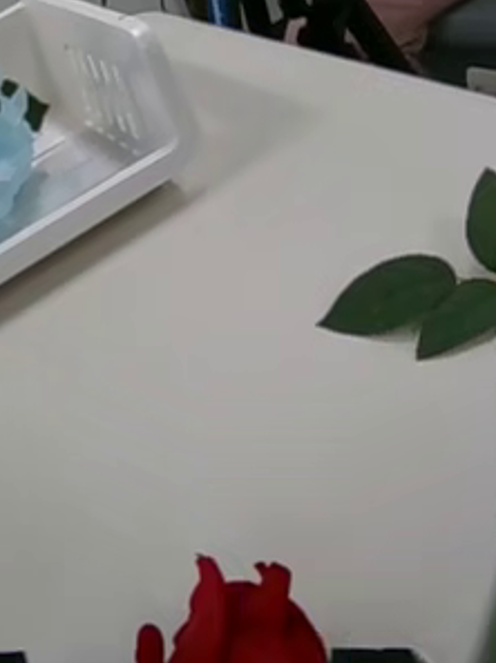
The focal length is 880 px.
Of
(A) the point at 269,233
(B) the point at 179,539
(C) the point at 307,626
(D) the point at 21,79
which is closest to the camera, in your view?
(C) the point at 307,626

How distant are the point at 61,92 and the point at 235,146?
0.224 meters

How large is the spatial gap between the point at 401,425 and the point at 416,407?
12mm

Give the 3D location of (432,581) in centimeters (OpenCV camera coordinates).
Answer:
(7.0, 9.5, 35.6)

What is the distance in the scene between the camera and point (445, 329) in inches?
17.64

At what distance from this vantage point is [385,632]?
0.346m

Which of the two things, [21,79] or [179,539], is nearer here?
[179,539]

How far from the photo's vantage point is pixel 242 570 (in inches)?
15.17

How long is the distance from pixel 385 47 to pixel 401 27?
29.9 cm

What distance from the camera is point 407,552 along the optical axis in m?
0.368

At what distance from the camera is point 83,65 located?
71.3cm

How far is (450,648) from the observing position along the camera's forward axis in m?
0.335

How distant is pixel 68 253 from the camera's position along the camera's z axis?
62.9cm

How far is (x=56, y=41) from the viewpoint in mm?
736

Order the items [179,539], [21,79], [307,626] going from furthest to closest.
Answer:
[21,79] > [179,539] > [307,626]

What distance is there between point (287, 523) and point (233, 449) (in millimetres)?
54

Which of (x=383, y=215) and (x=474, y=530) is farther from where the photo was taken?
(x=383, y=215)

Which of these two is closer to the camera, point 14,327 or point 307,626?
point 307,626

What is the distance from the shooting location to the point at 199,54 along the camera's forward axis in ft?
2.721

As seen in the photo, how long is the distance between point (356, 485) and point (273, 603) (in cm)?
11.2

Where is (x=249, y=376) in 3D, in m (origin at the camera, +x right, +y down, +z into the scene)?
(0.000, 0.023, 0.474)

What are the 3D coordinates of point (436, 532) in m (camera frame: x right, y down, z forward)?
(0.075, 0.080, 0.371)

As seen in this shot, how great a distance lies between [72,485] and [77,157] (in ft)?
1.208
